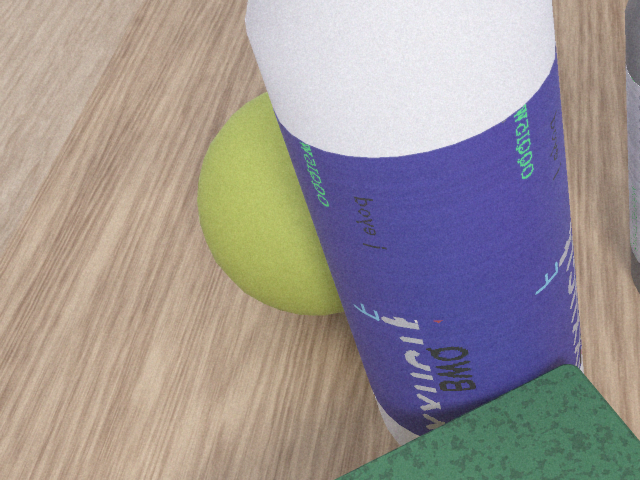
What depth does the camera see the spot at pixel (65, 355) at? 0.342 m.
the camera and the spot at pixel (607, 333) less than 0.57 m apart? yes
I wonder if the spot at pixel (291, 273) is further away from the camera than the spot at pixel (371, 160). yes
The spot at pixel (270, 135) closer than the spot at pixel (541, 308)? no
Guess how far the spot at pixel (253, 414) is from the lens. 0.301 m.
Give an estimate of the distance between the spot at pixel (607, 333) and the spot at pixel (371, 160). Approximately 0.137 m.
